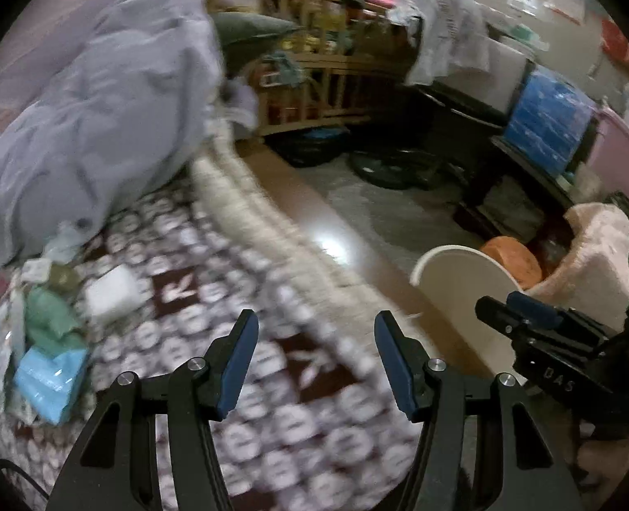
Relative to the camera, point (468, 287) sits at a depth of 435 millimeters.
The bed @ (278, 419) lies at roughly 142 millimeters from the camera.
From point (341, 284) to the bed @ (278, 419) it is 111 millimeters.
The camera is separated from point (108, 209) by 222 millimeters.
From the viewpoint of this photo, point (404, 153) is 1212 millimeters away.
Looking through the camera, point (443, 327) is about 206 millimeters away.
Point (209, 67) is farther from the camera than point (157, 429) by 74 millimeters.
